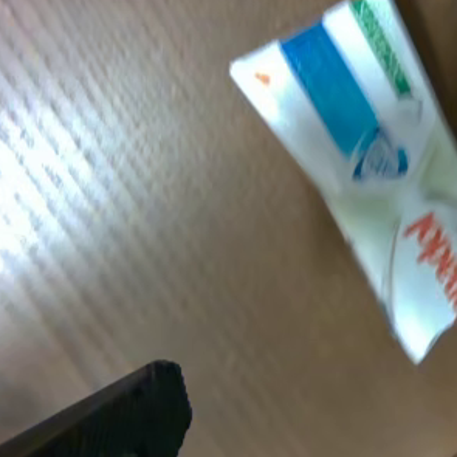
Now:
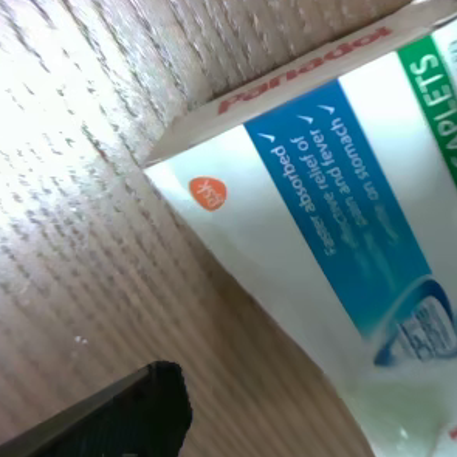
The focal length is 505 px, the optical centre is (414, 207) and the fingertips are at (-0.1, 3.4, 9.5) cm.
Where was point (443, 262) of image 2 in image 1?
[384, 117]
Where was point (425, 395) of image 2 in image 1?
[384, 203]
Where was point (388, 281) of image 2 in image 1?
[355, 126]
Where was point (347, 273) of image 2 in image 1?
[334, 121]
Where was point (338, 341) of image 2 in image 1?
[331, 164]
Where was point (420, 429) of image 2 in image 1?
[384, 229]
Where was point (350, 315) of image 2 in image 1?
[338, 146]
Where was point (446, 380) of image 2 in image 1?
[396, 192]
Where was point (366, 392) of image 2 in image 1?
[350, 199]
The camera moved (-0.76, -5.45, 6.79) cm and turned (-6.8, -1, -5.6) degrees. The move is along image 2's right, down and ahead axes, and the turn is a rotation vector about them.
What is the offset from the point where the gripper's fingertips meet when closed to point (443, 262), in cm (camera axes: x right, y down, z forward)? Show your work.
In image 1: (384, 117)
Lens distortion: small
Without the rotation = (384, 117) rotated by (6.8, 1, 5.6) degrees = (404, 52)
Parallax in y = 52 - 262 = -210 px
Pixels from centre = 52 - 207 = -155 px
Depth = (focal length · move down - pixels from centre · move ahead) / parallax = (505 · (-5.45) - (-155) · 6.79) / (-210) = (-2752.25 - (-1052.45)) / (-210) = -1699.8 / (-210) = 8.1 cm
Right of the camera = (x - centre x) · depth / focal length = (443 - 414) · 8.1 / 505 = 0.5 cm
Down from the camera = (y - centre y) · depth / focal length = (262 - 207) · 8.1 / 505 = 0.9 cm
From the fingertips = (right, down, depth) - fingertips = (0.5, 0.9, 8.1) - (-0.1, 3.4, 9.5) = (0.6, -2.5, -1.4) cm
Would closing now pinch that exact spot? no
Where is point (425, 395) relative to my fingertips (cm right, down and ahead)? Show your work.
In image 1: (384, 203)
Lens distortion: small
Without the rotation = (384, 203) rotated by (6.8, 1, 5.6) degrees = (396, 140)
Parallax in y = 140 - 395 = -255 px
Pixels from centre = 140 - 207 = -67 px
Depth = (focal length · move down - pixels from centre · move ahead) / parallax = (505 · (-5.45) - (-67) · 6.79) / (-255) = (-2752.25 - (-454.93)) / (-255) = -2297.32 / (-255) = 9.0 cm
Right of the camera = (x - centre x) · depth / focal length = (425 - 414) · 9.0 / 505 = 0.2 cm
Down from the camera = (y - centre y) · depth / focal length = (395 - 207) · 9.0 / 505 = 3.4 cm
From the fingertips = (right, down, depth) - fingertips = (0.2, 3.4, 9.0) - (-0.1, 3.4, 9.5) = (0.3, 0.0, -0.5) cm
Would closing now pinch that exact spot? yes
